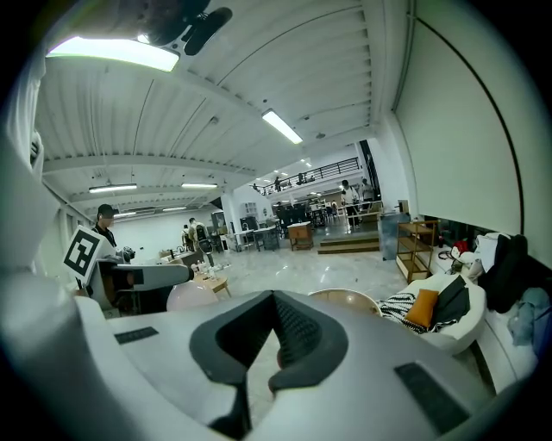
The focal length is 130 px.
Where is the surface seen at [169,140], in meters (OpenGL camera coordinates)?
(-1.829, 1.477, -1.645)

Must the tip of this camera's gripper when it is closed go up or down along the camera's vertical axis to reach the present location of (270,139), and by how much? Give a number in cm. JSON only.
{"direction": "up", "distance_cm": 196.8}

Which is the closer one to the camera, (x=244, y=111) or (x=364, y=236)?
(x=244, y=111)

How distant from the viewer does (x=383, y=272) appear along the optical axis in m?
1.56

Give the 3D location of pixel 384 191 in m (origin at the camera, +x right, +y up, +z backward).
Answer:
(2.957, 0.948, -2.911)

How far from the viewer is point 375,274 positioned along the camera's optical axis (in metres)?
1.59

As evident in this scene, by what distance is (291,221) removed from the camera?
14.861 ft

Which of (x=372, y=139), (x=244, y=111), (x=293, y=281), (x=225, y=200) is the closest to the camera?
(x=244, y=111)

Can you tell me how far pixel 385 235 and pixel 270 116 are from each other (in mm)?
2555

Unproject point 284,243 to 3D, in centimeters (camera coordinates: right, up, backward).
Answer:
(28.9, -58.5, -444.1)

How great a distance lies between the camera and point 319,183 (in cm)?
486.1

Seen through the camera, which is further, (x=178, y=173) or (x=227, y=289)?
(x=178, y=173)

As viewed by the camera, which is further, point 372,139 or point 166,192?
point 166,192

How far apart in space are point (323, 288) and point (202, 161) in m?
3.59

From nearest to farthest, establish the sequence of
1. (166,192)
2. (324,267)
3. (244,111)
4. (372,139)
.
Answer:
1. (244,111)
2. (324,267)
3. (372,139)
4. (166,192)

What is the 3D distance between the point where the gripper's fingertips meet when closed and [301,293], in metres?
1.85

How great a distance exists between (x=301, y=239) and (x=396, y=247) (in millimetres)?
2453

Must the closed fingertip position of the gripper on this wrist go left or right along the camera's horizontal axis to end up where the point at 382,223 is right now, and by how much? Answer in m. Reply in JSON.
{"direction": "right", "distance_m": 1.773}

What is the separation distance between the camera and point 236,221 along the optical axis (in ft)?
16.09

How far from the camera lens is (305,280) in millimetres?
2012

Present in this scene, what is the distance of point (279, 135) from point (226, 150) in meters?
1.23

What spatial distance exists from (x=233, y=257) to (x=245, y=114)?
12.919ft

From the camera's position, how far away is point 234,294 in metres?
1.98

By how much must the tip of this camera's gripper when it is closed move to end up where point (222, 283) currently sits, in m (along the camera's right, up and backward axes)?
(-0.660, -0.664, -1.383)

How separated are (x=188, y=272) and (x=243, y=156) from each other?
139.27 inches

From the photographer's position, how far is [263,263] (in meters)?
3.24

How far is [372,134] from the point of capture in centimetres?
233.0
